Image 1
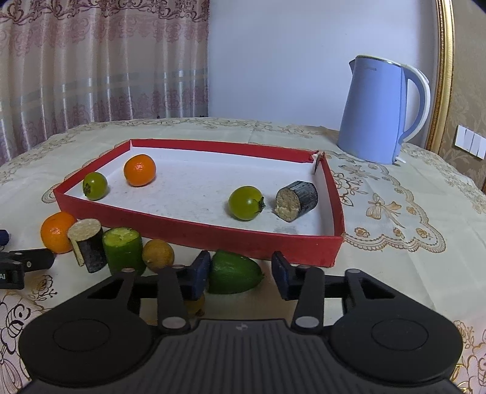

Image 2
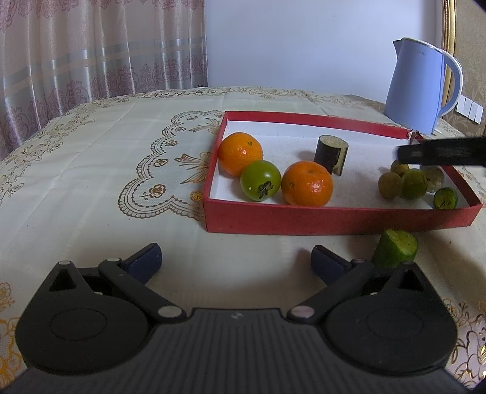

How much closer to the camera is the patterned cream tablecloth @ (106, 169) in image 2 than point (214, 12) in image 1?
747 mm
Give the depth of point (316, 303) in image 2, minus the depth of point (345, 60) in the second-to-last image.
-761 mm
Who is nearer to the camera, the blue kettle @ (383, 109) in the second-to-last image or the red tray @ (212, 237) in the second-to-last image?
the red tray
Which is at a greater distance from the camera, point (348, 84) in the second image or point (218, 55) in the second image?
point (218, 55) in the second image
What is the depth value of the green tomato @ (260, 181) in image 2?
around 178 mm
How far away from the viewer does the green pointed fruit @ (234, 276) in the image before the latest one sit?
around 145 mm
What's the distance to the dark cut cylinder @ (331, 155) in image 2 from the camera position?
around 216 mm
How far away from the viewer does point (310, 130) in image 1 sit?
around 578 mm
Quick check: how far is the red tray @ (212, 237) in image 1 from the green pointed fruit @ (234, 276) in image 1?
around 43 mm
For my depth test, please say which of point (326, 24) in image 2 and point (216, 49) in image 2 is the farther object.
point (216, 49) in image 2
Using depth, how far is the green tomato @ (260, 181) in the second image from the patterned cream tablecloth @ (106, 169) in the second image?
around 189 mm
